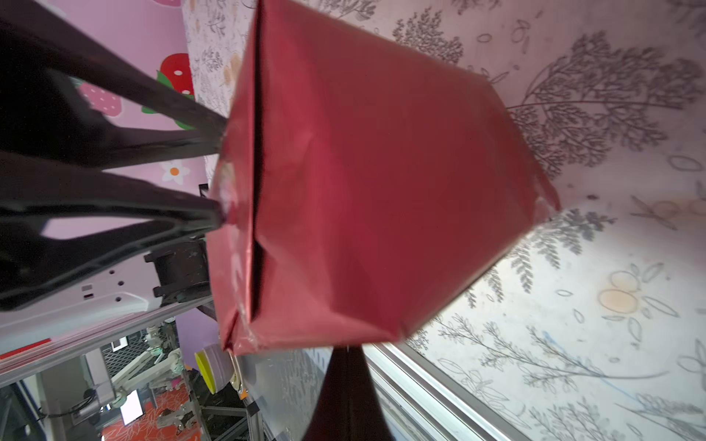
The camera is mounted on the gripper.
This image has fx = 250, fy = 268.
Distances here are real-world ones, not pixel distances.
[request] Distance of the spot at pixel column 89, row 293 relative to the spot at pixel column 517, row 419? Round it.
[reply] ~45 centimetres
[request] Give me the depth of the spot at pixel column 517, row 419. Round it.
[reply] ~17 centimetres
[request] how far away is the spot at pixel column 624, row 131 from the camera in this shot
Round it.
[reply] ~11 centimetres
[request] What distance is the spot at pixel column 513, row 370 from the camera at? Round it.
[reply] ~16 centimetres
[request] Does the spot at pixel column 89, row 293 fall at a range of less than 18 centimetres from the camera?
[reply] no
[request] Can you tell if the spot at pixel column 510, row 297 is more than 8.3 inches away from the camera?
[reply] no
